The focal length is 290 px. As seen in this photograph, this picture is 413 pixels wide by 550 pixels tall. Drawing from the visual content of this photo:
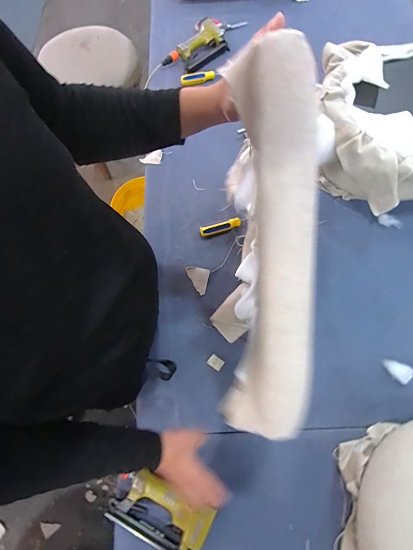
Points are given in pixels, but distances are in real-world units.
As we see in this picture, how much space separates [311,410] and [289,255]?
502mm

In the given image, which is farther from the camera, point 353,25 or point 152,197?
point 353,25

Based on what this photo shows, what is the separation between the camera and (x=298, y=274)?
328mm

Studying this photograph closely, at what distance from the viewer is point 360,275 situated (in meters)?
0.763

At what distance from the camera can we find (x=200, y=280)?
0.768m

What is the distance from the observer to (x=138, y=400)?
672mm

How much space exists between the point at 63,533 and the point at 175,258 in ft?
4.169

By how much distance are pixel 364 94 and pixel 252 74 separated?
27.05 inches

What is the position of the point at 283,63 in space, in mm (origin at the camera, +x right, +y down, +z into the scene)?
(73, -200, 279)

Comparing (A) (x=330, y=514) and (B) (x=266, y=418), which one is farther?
(A) (x=330, y=514)

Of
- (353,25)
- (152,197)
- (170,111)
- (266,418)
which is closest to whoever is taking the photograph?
(266,418)

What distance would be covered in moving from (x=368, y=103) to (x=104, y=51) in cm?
121.4

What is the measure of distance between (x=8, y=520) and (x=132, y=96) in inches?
64.92

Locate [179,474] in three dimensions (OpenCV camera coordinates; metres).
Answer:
(-0.046, 0.342, 0.503)

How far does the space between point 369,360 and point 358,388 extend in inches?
2.76

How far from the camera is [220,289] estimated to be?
0.762 metres

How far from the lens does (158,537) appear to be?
56.7cm

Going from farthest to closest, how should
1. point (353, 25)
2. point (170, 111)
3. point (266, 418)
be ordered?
point (353, 25) → point (170, 111) → point (266, 418)

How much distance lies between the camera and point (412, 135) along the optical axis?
0.708 metres

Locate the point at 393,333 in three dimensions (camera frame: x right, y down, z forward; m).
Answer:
(0.444, 0.138, 0.698)

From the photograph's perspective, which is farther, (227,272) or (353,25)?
(353,25)

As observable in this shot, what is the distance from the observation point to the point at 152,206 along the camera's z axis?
837 millimetres

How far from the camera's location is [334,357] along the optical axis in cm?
70.3
